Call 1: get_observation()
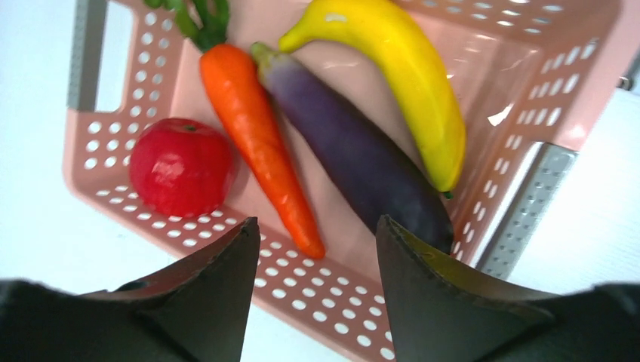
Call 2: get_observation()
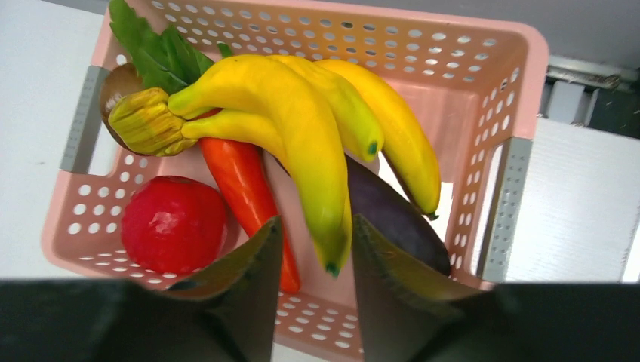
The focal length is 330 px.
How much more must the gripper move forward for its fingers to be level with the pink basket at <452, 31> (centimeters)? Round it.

11 cm

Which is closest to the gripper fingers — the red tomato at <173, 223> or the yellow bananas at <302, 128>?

the yellow bananas

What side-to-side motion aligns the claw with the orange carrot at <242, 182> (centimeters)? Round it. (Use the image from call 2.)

left 5 cm

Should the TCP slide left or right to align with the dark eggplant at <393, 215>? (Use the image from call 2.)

right

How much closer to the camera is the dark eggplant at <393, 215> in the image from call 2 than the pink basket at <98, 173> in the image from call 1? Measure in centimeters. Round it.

5 cm

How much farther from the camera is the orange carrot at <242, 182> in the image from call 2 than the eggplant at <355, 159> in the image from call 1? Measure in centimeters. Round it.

4 cm

